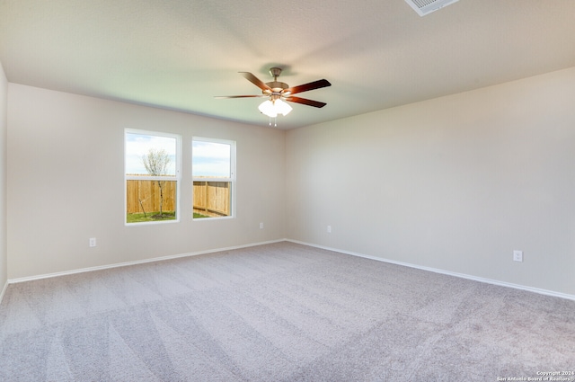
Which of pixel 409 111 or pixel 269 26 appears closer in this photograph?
pixel 269 26

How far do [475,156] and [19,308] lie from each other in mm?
5094

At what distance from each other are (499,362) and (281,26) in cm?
276

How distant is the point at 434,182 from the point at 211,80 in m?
3.14

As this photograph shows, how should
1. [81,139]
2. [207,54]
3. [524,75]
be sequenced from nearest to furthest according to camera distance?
[207,54]
[524,75]
[81,139]

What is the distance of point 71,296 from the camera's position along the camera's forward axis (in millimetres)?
2980

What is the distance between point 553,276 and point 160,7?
14.3 ft

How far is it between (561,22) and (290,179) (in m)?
4.48

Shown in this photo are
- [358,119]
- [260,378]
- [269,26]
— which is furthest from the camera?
[358,119]

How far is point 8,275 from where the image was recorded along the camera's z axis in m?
3.35

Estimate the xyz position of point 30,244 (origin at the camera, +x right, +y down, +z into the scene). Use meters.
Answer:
(-3.09, 0.64, 3.48)

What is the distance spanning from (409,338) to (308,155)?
13.0 feet

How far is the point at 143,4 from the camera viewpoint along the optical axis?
1.93 metres

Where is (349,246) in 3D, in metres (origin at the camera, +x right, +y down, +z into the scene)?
(1.05, 0.95, 4.98)

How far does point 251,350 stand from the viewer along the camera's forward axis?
2021 millimetres

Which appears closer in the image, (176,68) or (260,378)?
(260,378)

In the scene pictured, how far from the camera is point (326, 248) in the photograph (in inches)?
209

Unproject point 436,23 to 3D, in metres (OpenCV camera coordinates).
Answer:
(1.10, -1.23, 2.14)

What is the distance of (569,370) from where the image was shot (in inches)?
71.1

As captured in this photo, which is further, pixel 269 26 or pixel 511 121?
pixel 511 121

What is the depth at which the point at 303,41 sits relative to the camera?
2389 mm

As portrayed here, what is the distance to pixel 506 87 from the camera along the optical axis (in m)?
3.33

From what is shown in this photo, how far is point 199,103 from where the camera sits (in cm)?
414
